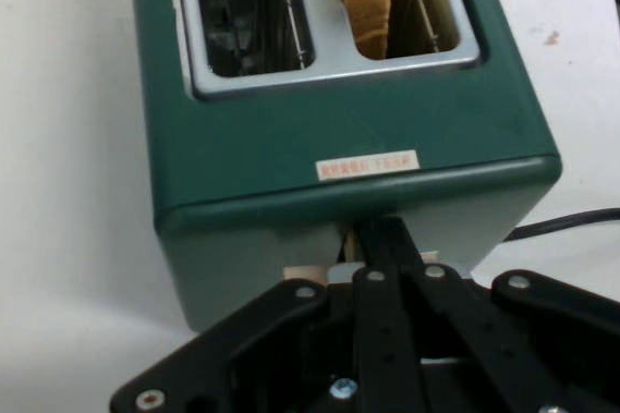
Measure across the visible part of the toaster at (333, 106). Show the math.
Real span ≈ 12.1 cm
Edge pixels: (147, 124), (532, 87)
Apparent span = √((532 − 147)² + (124 − 87)²) = 387 px
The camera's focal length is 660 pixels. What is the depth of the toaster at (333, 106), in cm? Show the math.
Depth = focal length × real span ÷ apparent span = 660 × 12.1 ÷ 387 = 20.6 cm
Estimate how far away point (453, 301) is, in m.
0.14
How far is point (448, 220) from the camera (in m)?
0.22
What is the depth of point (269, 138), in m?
0.20
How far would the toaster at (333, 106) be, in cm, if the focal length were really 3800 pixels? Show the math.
Depth = focal length × real span ÷ apparent span = 3800 × 12.1 ÷ 387 = 118.8 cm
